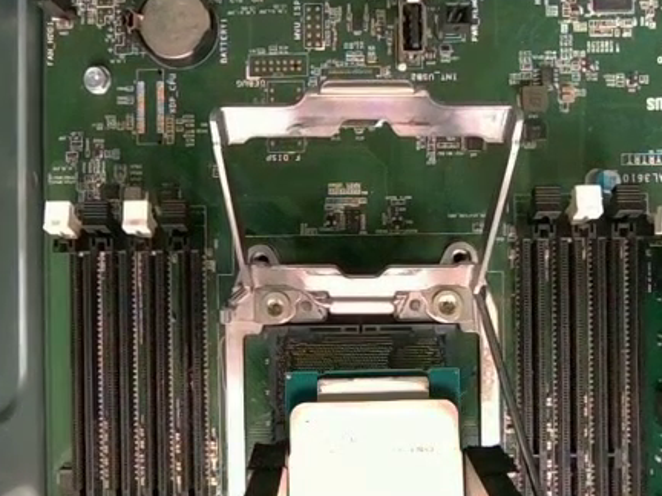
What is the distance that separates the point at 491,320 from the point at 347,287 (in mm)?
39

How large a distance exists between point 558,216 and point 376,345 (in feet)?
0.189

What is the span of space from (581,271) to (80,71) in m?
0.152

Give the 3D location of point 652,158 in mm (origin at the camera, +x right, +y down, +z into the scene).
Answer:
(90, -25, 166)

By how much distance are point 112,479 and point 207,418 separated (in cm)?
3.2

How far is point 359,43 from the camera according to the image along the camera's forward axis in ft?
0.554

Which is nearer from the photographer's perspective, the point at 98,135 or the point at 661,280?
the point at 661,280

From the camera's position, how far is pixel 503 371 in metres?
0.154

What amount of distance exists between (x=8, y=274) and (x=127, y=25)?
75 millimetres

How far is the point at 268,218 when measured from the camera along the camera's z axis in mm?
171

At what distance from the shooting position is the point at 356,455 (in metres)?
0.144

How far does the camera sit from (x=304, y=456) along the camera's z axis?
14.4cm

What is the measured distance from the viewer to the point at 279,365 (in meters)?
0.166

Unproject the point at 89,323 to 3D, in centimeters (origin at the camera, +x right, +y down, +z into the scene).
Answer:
(-6.7, 2.1, 17.0)

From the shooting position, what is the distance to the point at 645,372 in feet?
0.527

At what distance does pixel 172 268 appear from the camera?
168 millimetres

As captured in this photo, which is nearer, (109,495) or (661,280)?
(661,280)

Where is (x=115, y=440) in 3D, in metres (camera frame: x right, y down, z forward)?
(-0.060, 0.054, 0.172)

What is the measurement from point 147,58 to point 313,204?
6.3 cm

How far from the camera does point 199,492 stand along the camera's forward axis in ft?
0.565
